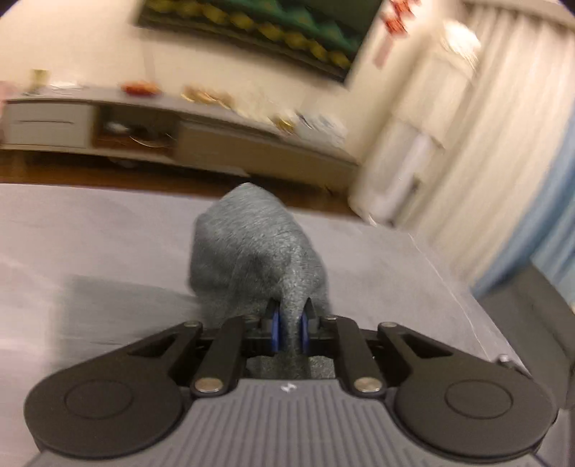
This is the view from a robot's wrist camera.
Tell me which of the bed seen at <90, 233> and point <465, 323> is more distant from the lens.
Point <465, 323>.

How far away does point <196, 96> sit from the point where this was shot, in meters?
1.351 meters.

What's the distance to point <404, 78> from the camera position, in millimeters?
1734 millimeters.

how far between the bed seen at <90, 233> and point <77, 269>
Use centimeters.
7.7 centimeters.

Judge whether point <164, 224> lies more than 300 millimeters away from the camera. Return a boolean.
True

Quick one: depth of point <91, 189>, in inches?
15.5 inches.

